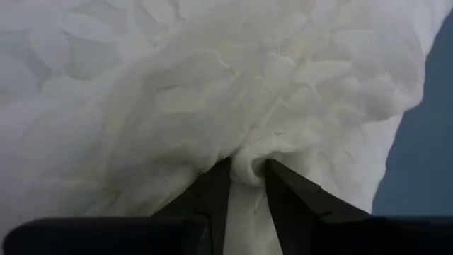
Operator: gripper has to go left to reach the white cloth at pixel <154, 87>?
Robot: Yes.
